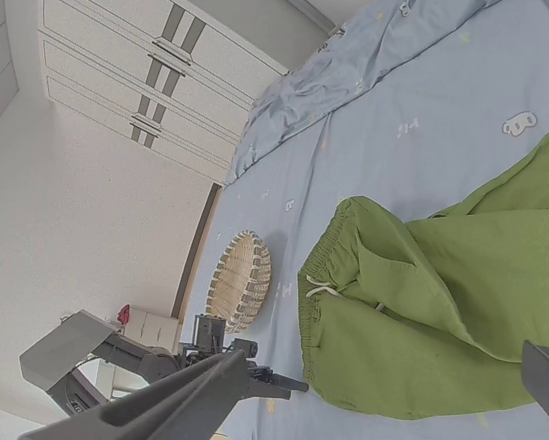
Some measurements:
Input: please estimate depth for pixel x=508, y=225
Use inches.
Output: 9.5 in
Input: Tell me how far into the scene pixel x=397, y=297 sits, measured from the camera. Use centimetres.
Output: 33.4 cm
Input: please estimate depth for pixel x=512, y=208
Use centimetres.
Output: 25.3 cm
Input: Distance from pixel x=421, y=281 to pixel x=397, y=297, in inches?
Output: 1.8 in
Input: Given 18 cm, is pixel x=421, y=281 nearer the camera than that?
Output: no
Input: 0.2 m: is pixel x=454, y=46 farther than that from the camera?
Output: yes
